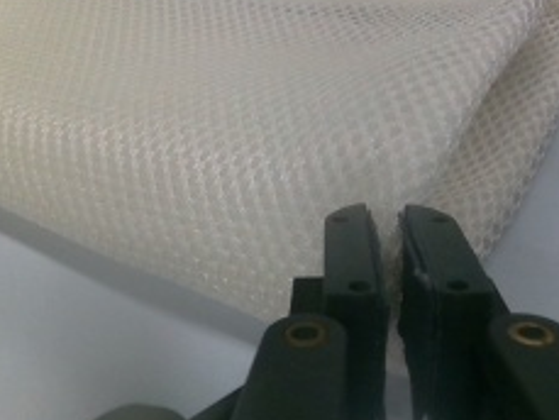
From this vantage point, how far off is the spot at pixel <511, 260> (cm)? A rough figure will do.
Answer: Approximately 14 cm
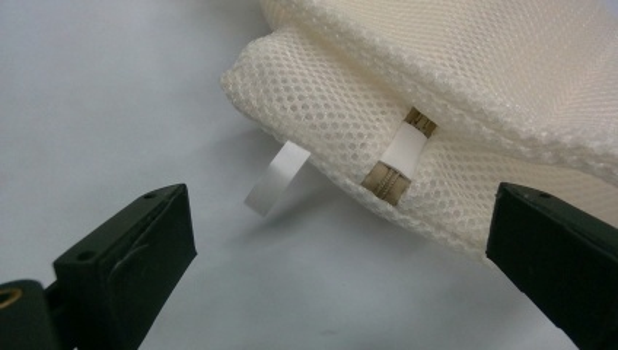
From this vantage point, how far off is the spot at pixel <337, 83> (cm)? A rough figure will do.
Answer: Approximately 13 cm
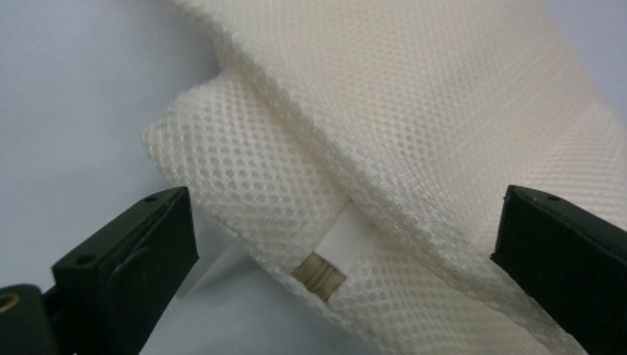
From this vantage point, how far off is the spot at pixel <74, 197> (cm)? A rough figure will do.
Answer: Approximately 15 cm
